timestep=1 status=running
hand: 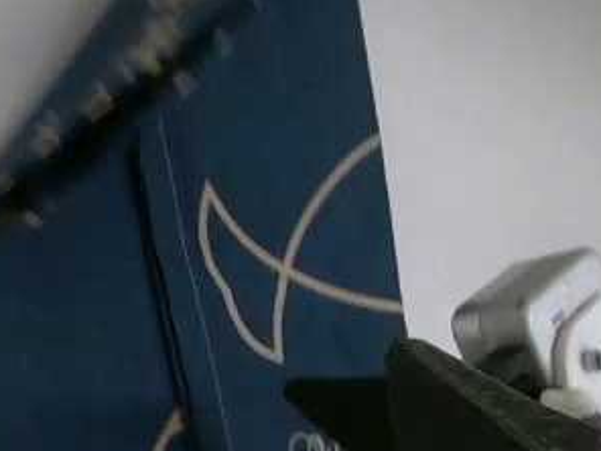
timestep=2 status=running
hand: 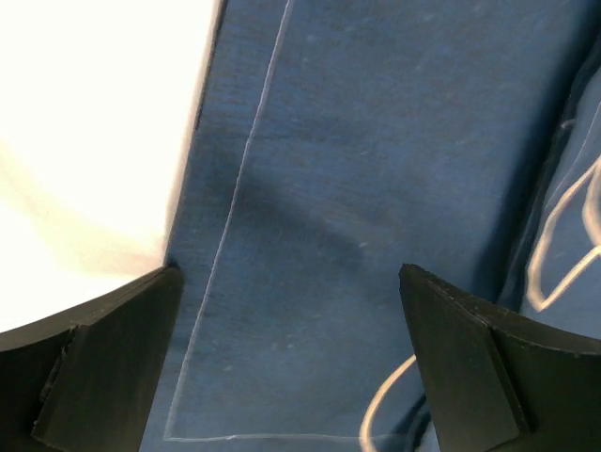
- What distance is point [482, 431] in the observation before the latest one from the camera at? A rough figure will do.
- Approximately 11 cm
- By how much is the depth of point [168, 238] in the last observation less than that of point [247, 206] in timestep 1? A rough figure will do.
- 28 cm
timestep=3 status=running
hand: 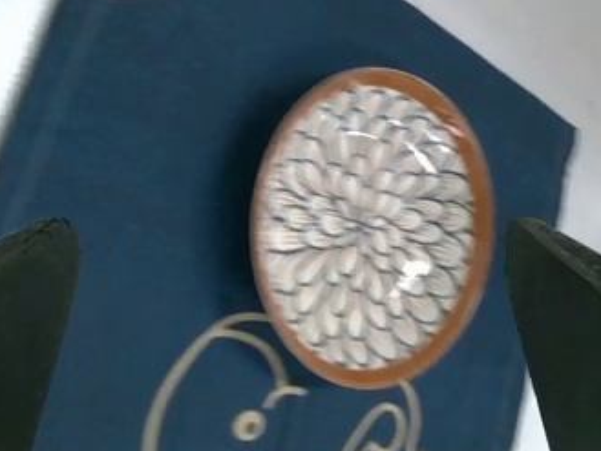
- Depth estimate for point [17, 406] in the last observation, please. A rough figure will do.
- Approximately 13 cm
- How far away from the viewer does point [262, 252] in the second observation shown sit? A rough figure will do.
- Approximately 16 cm
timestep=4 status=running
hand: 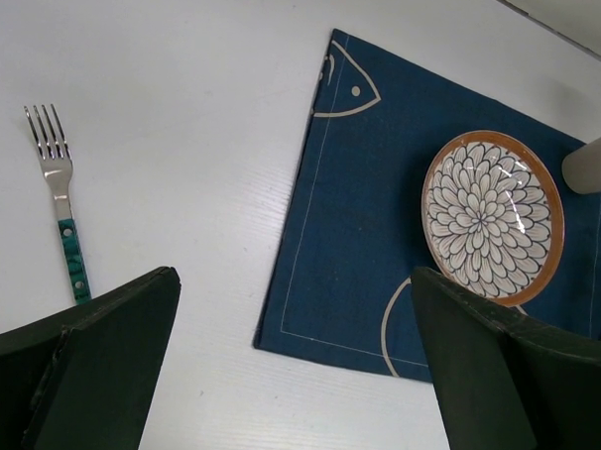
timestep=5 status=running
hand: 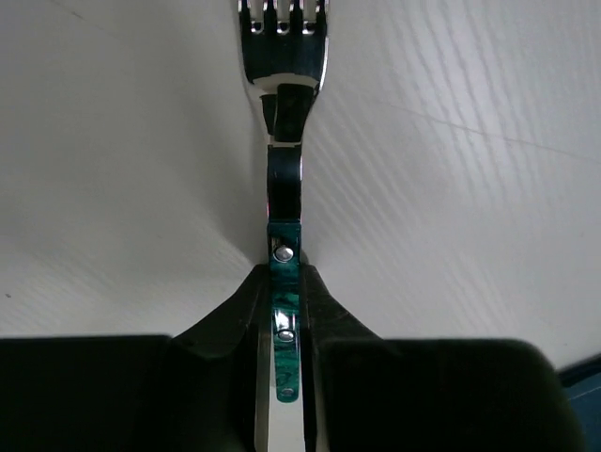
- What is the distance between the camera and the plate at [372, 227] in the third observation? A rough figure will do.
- Approximately 49 cm
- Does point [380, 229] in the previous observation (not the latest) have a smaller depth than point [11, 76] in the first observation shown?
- No
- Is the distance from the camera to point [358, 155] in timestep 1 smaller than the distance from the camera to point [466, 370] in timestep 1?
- No
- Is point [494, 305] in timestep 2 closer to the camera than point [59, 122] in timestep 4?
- Yes
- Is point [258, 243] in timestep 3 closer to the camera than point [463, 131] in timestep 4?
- Yes
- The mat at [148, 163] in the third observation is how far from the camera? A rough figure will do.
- Approximately 40 cm
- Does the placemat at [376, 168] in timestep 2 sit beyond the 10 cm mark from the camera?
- Yes
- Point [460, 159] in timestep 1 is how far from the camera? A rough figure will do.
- Approximately 52 cm
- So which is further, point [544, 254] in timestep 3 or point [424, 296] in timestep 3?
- Point [424, 296] in timestep 3
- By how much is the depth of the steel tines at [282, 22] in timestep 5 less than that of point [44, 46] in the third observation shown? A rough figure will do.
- 27 cm
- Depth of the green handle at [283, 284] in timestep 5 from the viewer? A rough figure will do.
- Approximately 14 cm
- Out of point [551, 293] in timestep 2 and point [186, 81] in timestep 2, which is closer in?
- Point [186, 81] in timestep 2
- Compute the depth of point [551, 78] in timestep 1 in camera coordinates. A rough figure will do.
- Approximately 59 cm
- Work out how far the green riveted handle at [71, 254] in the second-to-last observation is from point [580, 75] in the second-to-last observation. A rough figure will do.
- Approximately 70 cm
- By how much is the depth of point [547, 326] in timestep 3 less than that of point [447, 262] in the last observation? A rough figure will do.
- 3 cm
